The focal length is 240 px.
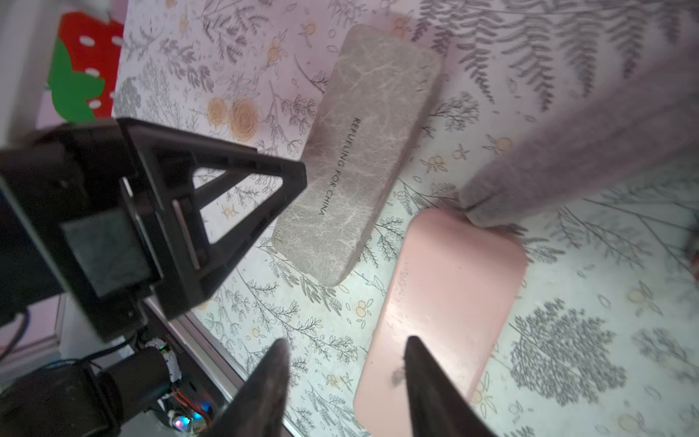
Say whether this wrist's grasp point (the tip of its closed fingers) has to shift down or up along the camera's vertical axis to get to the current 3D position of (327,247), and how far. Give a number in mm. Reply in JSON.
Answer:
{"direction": "up", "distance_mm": 29}

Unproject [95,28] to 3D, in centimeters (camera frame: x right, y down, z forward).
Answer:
(-36.7, -25.6, 35.7)

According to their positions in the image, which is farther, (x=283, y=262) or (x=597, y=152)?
(x=283, y=262)

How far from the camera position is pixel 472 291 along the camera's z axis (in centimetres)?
14.6

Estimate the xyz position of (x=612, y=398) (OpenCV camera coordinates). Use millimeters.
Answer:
(162, 103, 147)

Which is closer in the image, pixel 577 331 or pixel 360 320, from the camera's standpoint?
pixel 577 331

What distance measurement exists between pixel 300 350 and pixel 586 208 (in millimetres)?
247

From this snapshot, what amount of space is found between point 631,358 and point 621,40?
6.69 inches

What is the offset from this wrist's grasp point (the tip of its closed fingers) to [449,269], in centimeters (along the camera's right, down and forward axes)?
(6.3, -2.0, 5.5)

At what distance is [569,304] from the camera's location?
0.153 metres

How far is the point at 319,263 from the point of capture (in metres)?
0.183

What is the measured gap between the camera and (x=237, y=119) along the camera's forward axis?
253mm

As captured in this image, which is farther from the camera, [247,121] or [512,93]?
[247,121]

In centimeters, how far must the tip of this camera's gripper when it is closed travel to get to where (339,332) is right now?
13.5

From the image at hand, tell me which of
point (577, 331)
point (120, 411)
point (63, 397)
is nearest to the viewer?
point (577, 331)

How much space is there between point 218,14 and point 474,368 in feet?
1.211

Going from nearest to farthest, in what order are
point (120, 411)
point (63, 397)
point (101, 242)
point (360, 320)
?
point (101, 242) → point (360, 320) → point (63, 397) → point (120, 411)

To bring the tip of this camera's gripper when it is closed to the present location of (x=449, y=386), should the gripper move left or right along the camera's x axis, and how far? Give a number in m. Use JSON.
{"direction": "right", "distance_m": 0.029}

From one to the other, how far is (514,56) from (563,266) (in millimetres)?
128

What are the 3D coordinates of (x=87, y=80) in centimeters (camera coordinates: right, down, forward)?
(-39.3, -19.2, 37.2)

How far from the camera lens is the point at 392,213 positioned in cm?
19.5

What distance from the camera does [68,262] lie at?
81 millimetres

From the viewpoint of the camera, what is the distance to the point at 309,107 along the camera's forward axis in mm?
218

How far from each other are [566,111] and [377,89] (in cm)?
11.5

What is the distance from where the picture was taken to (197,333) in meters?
0.301

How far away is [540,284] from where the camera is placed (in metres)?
0.158

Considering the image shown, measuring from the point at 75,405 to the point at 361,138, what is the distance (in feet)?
1.188
